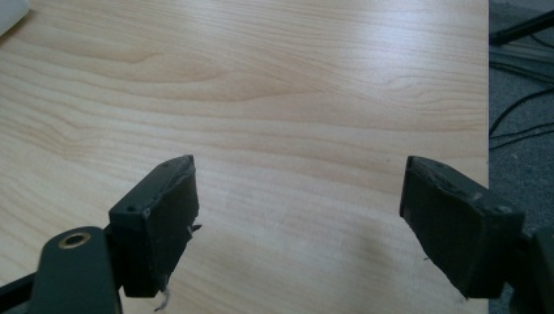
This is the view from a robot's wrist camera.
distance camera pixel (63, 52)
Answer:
19.2 centimeters
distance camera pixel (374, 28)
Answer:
18.9 centimeters
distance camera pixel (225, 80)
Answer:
17.3 centimeters
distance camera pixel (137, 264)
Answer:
6.8 centimeters
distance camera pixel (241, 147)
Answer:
14.9 centimeters
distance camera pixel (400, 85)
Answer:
16.4 centimeters
